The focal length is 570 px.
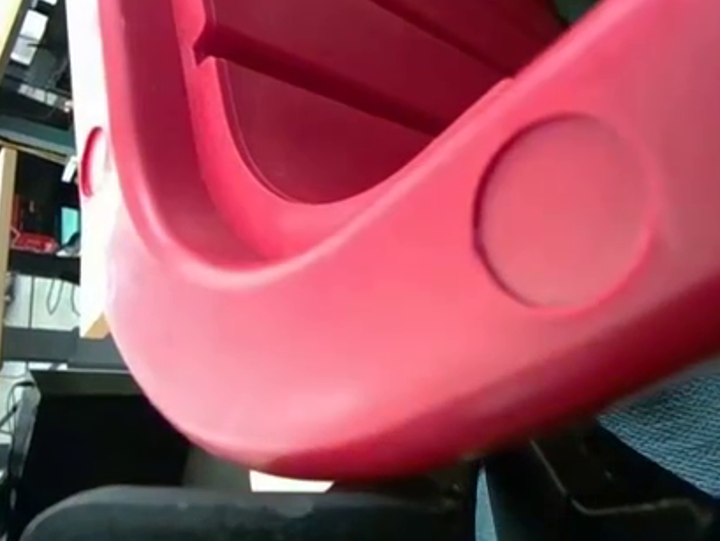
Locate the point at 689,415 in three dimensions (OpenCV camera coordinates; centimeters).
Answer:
(12.1, 5.3, 19.8)

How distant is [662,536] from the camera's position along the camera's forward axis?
1.47 inches

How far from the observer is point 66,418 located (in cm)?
193.5

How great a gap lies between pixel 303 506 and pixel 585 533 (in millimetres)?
31

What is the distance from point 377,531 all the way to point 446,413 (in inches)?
0.85

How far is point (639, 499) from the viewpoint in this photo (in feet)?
0.17

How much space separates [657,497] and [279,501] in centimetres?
3.9

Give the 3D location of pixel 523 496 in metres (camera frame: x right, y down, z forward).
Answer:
(0.021, 0.029, 0.071)

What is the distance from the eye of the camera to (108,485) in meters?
1.99

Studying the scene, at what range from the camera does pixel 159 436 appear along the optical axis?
6.843ft

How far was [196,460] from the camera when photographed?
6.663 ft

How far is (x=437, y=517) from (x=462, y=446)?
0.99 inches

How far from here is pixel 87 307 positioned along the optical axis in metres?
0.67

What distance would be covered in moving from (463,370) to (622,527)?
1.9cm

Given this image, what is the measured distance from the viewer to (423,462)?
6.1cm

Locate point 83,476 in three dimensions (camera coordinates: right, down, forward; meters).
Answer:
(-0.910, 0.683, 1.949)

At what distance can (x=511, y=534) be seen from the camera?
77 millimetres
